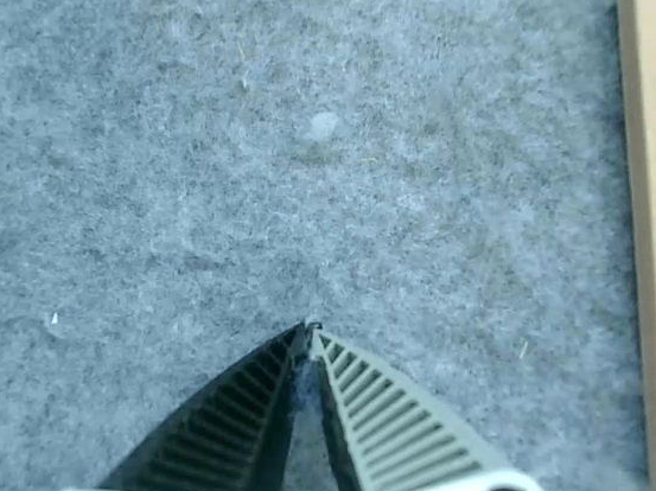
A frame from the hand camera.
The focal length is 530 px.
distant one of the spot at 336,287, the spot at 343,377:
spot at 336,287
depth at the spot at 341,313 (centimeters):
13.3
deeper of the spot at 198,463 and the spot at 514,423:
spot at 514,423
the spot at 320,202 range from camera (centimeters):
13.6
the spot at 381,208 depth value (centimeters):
13.4
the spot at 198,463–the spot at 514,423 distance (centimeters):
7.6
